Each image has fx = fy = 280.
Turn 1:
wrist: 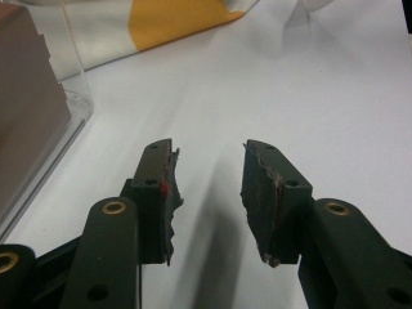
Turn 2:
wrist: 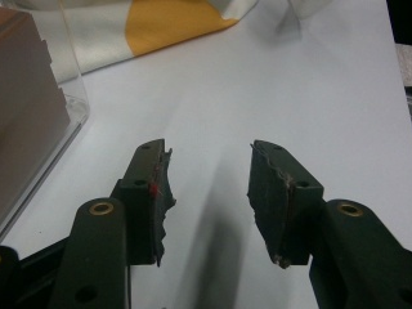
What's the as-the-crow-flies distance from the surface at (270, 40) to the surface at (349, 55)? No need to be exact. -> ~6 centimetres
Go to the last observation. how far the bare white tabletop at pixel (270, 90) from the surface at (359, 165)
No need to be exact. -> roughly 7 centimetres
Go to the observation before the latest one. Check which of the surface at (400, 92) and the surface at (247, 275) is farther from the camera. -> The more distant is the surface at (400, 92).
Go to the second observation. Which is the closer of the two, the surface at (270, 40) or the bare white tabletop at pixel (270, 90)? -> The bare white tabletop at pixel (270, 90), I think.
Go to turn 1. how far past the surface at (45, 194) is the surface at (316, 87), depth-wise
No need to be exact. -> Around 6 centimetres, I think.
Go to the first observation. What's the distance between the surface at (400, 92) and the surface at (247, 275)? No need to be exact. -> Best guess: 15 centimetres.
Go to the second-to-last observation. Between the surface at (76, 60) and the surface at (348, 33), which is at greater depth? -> The surface at (348, 33) is more distant.
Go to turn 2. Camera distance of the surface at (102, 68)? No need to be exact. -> It's 17 centimetres away.
